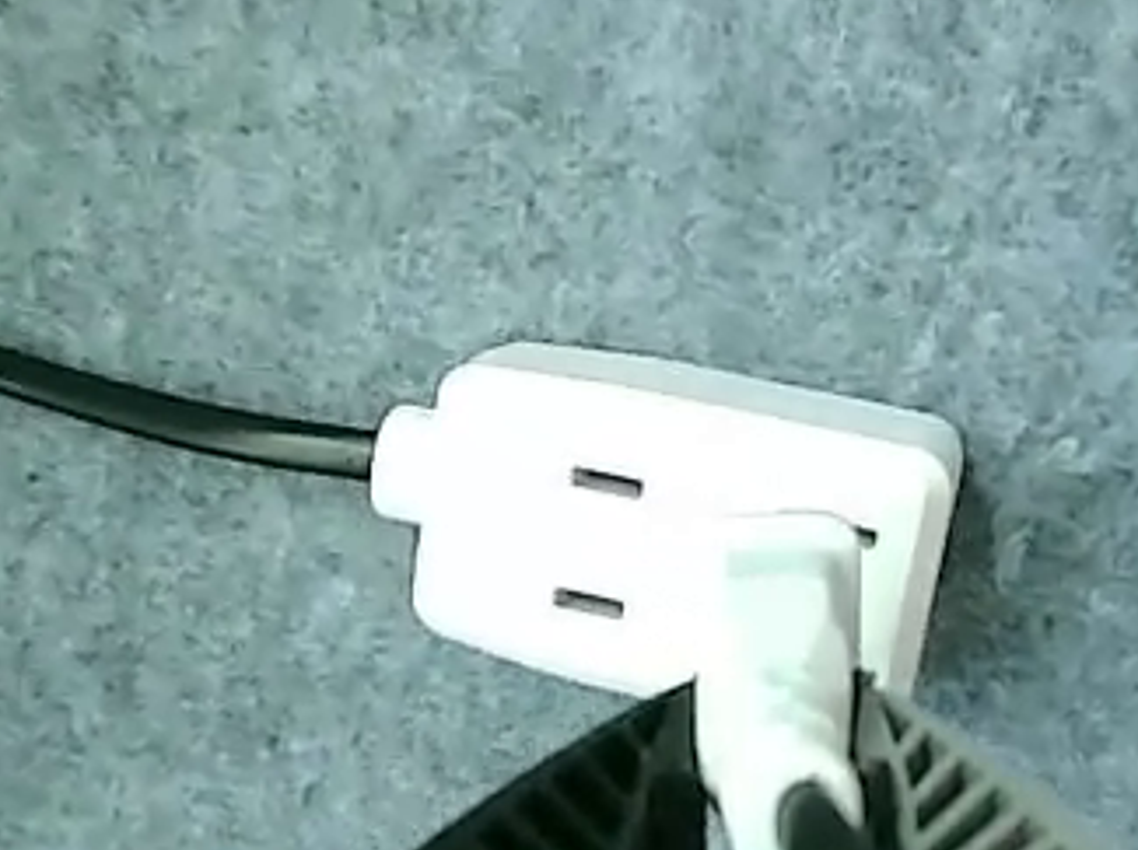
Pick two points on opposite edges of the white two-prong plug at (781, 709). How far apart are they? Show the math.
Physical size: about 1.2 cm
Endpoints: (698, 711), (852, 709)
Size in pixels = sqrt((852 - 698)^2 + (711 - 709)^2) = 154 px
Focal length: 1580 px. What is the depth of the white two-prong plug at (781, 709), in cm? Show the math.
Distance = focal length * physical size / size in pixels = 1580 * 1.2 / 154 = 12.3 cm
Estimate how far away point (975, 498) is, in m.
0.158
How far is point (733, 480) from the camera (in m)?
0.146
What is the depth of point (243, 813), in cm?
18.3
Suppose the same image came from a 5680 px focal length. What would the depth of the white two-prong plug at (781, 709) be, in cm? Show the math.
Distance = focal length * physical size / size in pixels = 5680 * 1.2 / 154 = 44.3 cm
